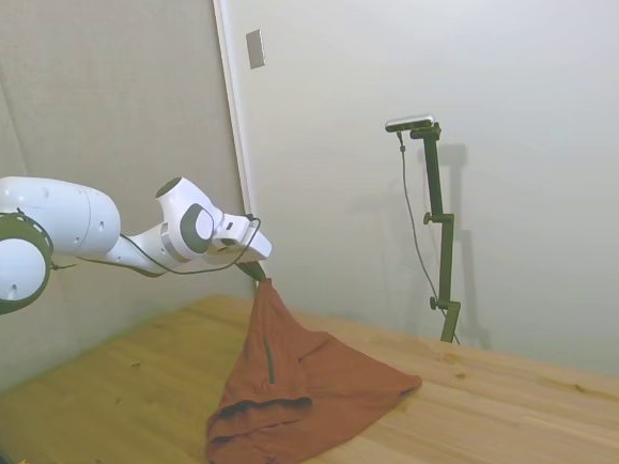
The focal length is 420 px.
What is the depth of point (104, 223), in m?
0.628
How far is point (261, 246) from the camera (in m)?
0.937
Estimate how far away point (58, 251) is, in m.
0.604
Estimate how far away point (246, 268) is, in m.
1.042
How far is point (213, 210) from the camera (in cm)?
92.2
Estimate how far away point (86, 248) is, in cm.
62.8
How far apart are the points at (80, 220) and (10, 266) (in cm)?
15.1
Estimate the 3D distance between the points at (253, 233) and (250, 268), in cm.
13.3
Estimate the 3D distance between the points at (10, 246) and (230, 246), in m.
0.514
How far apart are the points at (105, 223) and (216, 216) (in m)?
0.319
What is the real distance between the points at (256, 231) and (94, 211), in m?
0.389
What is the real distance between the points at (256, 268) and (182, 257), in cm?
24.5
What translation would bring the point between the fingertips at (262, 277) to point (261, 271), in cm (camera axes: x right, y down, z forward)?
-0.2, -1.7, -2.0
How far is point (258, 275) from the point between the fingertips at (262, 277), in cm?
3.0
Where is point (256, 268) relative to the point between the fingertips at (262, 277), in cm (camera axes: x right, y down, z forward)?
-1.4, -2.4, -4.0
